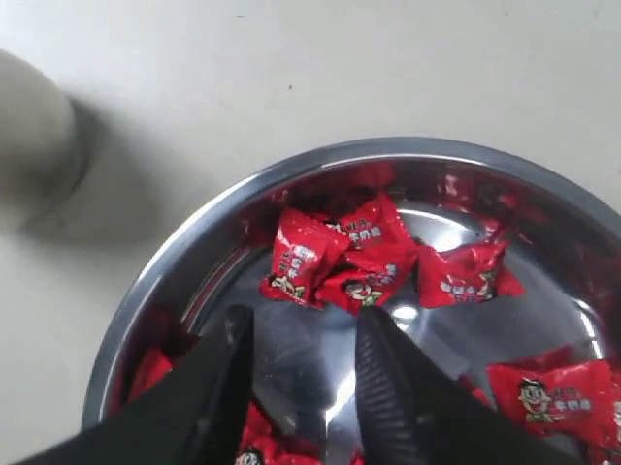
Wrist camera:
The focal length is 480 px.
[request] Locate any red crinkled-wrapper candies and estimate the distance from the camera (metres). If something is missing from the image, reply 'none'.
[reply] (364, 256), 0.187 m
